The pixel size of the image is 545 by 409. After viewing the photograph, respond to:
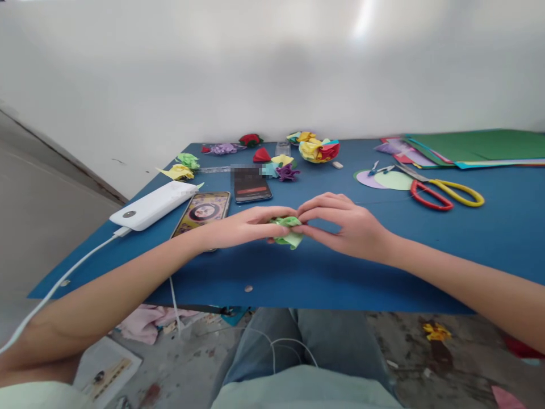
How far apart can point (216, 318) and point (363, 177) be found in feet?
3.515

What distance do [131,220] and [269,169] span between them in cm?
29.0

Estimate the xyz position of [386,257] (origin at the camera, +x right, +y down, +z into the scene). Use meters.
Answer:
(0.116, 0.071, 0.178)

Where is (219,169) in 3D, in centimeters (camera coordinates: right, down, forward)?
(-14.1, -12.4, 48.5)

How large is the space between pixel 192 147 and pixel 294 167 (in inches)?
14.98

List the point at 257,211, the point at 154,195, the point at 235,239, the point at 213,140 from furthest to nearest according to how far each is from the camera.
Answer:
the point at 213,140 → the point at 154,195 → the point at 257,211 → the point at 235,239

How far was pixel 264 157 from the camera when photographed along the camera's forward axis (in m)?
0.484

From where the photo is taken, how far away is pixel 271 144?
1.998 ft

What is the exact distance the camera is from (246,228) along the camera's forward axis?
7.19 inches

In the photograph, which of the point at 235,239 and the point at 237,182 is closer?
the point at 235,239

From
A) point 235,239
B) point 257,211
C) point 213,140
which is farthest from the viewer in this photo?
point 213,140

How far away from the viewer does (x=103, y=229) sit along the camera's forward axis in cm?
33.2

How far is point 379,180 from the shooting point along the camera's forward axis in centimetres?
38.7

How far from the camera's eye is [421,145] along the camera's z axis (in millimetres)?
496

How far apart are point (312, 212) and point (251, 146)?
1.521ft

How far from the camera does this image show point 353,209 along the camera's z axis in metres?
0.187

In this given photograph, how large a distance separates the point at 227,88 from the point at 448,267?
32.05 inches

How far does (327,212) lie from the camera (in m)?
0.192

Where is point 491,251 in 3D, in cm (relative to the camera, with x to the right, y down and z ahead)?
(30.0, 8.4, 23.4)

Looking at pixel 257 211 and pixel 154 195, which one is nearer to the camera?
pixel 257 211

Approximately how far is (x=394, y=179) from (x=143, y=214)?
19.81 inches

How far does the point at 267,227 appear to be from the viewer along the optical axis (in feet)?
0.606

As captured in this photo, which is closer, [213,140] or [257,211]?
[257,211]
